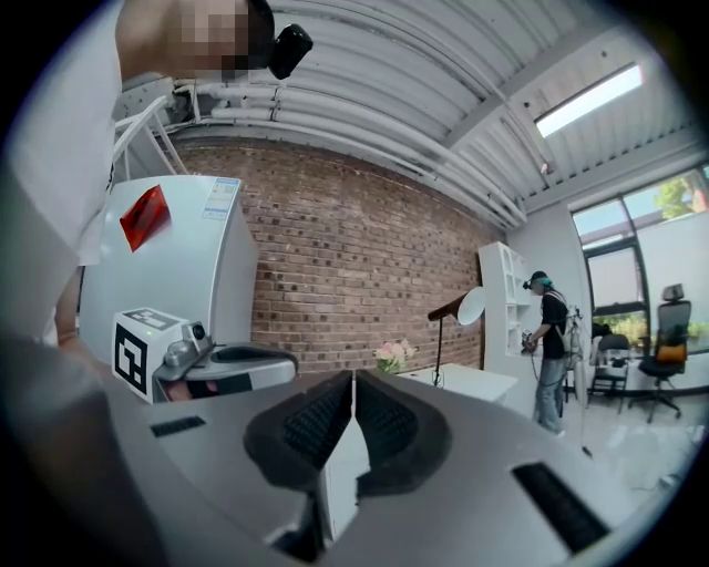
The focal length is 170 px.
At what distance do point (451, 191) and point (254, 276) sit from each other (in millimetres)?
2205

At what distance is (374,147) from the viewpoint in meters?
1.187

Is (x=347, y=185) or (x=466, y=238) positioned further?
(x=466, y=238)

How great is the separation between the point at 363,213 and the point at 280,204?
0.610 m

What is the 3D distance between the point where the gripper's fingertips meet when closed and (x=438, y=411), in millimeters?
67

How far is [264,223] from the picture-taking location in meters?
0.954

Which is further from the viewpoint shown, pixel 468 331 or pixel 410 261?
pixel 468 331

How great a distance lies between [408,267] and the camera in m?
1.300

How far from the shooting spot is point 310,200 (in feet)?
3.573

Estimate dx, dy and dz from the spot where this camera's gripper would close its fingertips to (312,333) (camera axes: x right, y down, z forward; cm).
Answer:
(-24.8, 24.5, 85.6)

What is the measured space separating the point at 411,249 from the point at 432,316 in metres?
0.760

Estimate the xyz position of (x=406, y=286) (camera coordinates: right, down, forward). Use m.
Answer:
(0.391, 0.015, 1.262)

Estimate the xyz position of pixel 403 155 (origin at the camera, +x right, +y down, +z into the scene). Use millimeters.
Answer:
(428, -1143, 1237)

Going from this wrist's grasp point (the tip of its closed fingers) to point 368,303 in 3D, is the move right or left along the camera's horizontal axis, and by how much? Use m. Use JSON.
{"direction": "right", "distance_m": 0.094}

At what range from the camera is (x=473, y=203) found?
5.773 ft

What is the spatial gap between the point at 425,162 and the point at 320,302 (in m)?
1.544

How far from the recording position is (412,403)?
63 millimetres

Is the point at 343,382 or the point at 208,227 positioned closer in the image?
the point at 343,382

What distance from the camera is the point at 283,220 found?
3.282 feet

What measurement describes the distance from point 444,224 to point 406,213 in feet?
1.748

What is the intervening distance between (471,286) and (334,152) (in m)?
1.905

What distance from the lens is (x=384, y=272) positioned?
1.209m

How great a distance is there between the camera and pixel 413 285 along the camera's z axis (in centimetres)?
129.3

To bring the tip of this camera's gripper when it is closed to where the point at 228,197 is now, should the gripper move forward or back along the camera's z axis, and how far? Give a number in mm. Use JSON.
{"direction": "forward", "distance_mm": 236}

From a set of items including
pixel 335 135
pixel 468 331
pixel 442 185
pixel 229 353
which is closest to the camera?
pixel 229 353

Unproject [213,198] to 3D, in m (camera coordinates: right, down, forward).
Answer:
(-0.364, -0.220, 0.323)

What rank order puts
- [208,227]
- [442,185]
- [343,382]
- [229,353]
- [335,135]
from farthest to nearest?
1. [442,185]
2. [335,135]
3. [208,227]
4. [229,353]
5. [343,382]
